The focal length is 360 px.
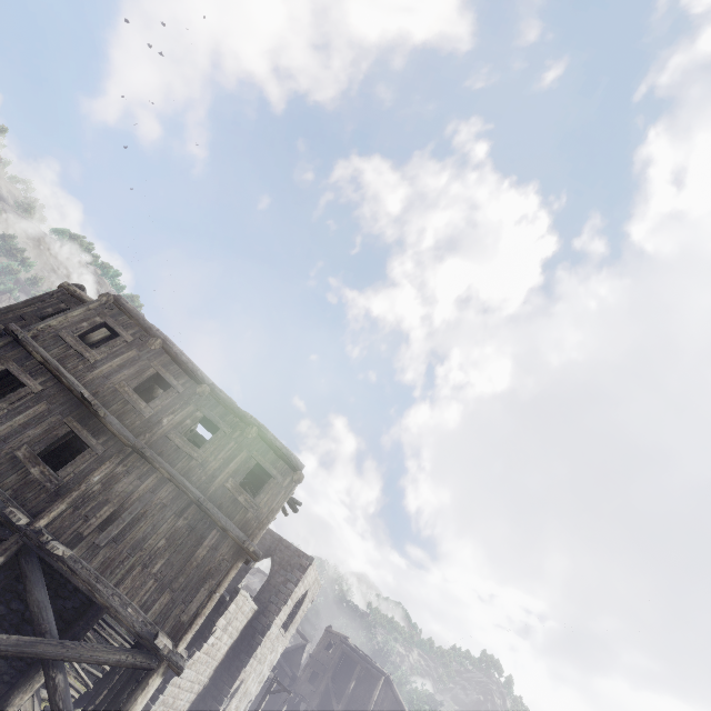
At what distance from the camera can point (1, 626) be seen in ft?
29.9

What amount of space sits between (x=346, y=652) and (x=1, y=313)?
130 feet

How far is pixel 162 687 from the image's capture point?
57.8ft

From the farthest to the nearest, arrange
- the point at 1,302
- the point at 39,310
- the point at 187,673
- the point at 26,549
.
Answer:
the point at 1,302, the point at 187,673, the point at 39,310, the point at 26,549

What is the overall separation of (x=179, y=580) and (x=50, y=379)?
6.71 meters

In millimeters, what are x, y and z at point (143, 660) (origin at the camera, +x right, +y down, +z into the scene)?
(-5074, 7312, 8523)

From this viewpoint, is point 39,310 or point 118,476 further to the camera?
point 39,310

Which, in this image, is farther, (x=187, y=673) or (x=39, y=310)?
(x=187, y=673)

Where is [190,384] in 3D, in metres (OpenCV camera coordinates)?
(-5.61, 1.00, 12.08)

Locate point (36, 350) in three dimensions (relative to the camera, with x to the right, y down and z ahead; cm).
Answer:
(-915, -14, 1018)

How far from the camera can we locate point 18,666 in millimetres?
8969

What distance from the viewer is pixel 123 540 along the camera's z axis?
9336 mm

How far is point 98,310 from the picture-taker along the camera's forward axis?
38.4 feet

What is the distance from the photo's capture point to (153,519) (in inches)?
388

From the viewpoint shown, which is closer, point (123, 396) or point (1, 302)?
point (123, 396)

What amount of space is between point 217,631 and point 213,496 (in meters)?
14.8

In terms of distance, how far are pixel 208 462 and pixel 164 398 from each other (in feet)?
8.22

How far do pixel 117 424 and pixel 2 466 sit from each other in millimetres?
2491

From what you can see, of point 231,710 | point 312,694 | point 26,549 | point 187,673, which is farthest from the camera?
point 312,694

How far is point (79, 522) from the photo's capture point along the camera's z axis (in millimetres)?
9062

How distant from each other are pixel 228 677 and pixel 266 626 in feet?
10.3

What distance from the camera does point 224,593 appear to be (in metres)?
20.8

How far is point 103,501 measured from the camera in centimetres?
945
